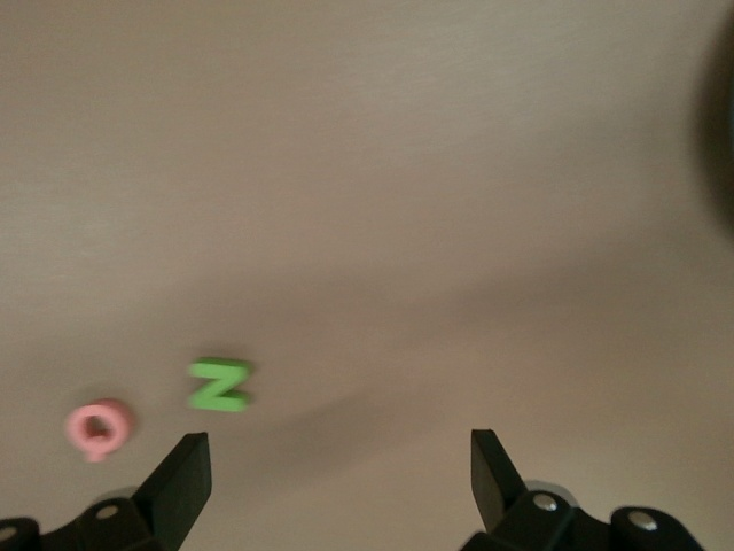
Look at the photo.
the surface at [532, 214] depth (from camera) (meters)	0.26
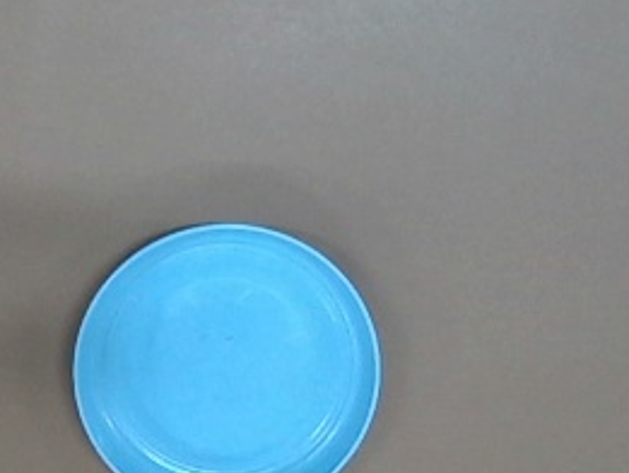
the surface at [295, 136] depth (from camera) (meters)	0.60
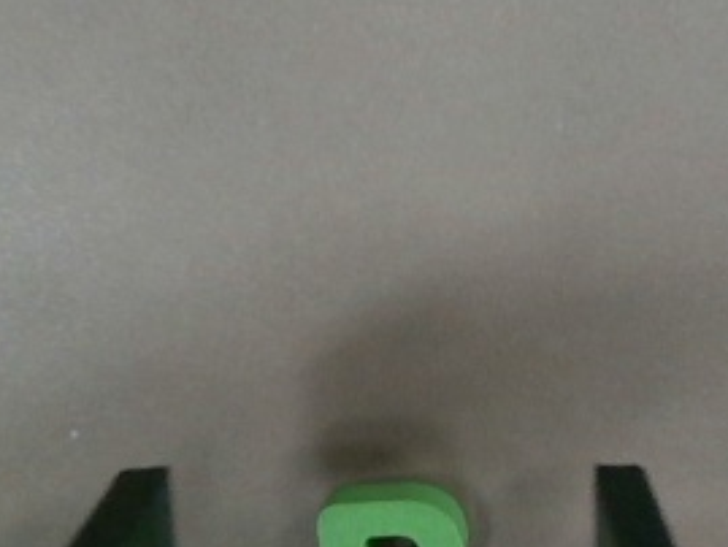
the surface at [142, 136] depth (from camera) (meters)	0.19
